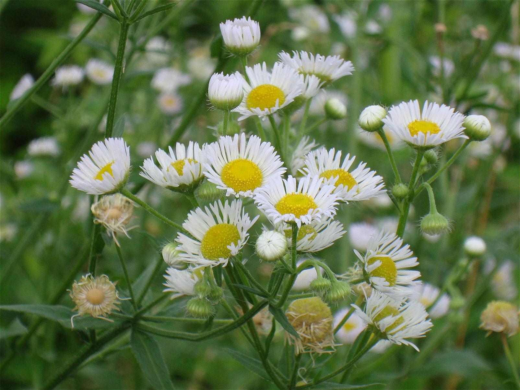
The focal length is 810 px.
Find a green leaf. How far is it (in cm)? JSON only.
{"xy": [249, 364], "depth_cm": 18.6}
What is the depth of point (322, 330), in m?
0.180
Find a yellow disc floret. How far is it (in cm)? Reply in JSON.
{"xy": [242, 175], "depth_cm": 17.1}
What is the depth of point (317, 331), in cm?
17.8
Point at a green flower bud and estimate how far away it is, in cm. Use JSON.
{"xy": [434, 223], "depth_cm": 17.9}
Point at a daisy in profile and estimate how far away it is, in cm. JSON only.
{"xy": [424, 124], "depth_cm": 18.0}
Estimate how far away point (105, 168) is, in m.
0.175
